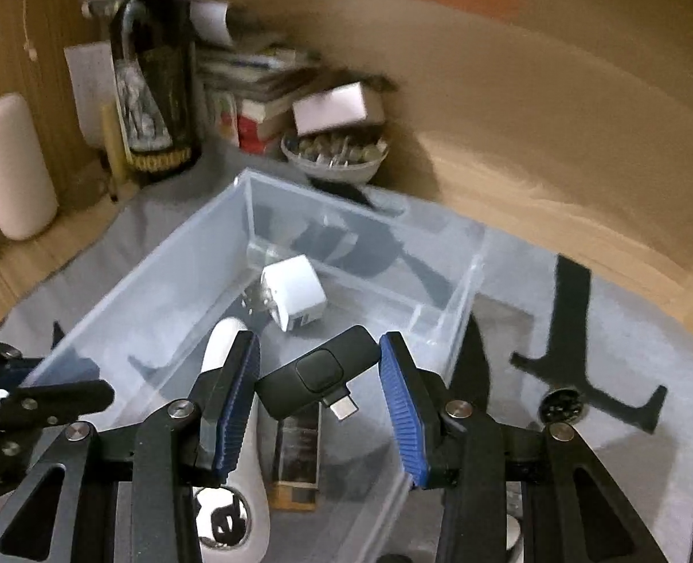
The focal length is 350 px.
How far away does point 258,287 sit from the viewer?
25.0 cm

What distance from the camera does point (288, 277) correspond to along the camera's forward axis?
21.4 centimetres

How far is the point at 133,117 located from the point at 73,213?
6.07 inches

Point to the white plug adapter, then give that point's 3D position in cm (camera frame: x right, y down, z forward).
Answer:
[294,291], at (-3.1, 0.6, 21.2)

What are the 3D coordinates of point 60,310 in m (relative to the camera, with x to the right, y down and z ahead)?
(-0.223, 0.028, 0.209)

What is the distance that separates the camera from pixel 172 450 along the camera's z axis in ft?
0.200

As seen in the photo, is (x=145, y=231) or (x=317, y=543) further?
(x=145, y=231)

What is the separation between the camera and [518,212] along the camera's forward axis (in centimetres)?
35.4

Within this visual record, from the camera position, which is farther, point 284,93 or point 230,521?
point 284,93

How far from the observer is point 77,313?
0.210m

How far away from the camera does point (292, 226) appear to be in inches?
9.26

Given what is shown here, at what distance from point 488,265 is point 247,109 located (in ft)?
0.863

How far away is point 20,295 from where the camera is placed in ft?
0.715

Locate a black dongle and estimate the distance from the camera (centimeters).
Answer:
[316, 378], 11.5 centimeters

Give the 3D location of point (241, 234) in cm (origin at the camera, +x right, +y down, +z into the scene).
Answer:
(-7.5, -3.3, 24.1)

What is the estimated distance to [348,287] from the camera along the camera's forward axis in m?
0.249

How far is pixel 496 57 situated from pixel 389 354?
0.995ft

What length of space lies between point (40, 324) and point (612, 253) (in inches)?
22.05

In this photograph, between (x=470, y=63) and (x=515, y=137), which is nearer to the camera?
(x=470, y=63)
